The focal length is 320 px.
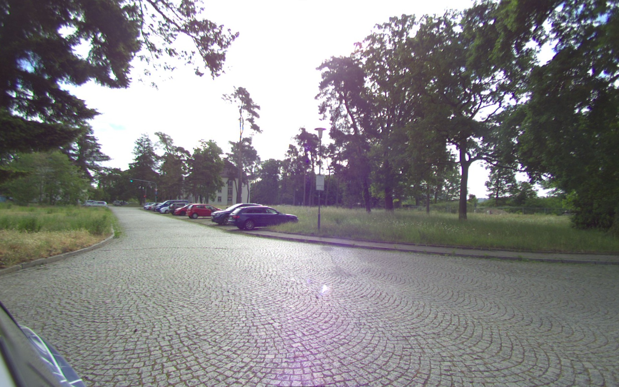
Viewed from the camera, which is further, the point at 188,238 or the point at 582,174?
the point at 188,238

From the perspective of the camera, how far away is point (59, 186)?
58.4 metres

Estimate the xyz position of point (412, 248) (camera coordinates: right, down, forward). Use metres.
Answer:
(4.22, 2.11, 12.55)

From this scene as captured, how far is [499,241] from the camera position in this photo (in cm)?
1243

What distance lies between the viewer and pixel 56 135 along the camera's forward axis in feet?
29.2

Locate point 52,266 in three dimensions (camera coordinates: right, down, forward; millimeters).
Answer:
(-6369, 1814, 8104)

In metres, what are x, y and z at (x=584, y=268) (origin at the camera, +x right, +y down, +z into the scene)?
(7.77, 2.06, 8.91)

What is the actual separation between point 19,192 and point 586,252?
251ft

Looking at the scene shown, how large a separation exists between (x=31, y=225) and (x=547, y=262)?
19.1m

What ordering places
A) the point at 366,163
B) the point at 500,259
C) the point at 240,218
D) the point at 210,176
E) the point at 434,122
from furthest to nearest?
the point at 210,176
the point at 366,163
the point at 434,122
the point at 240,218
the point at 500,259

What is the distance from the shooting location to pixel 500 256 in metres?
10.7

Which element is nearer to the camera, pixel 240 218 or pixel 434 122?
pixel 240 218

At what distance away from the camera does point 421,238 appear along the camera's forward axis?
13401mm

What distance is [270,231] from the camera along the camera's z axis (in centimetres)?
1834

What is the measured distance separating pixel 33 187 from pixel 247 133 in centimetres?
3755

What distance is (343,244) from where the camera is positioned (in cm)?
1324

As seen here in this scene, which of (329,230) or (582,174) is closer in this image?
(582,174)

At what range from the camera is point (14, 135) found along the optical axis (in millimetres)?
7878

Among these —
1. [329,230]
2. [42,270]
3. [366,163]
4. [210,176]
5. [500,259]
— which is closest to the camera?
[42,270]

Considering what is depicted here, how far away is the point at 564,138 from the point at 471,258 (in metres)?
6.42

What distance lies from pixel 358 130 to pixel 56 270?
34.1 metres

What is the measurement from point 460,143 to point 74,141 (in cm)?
2517

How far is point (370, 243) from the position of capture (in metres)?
13.8
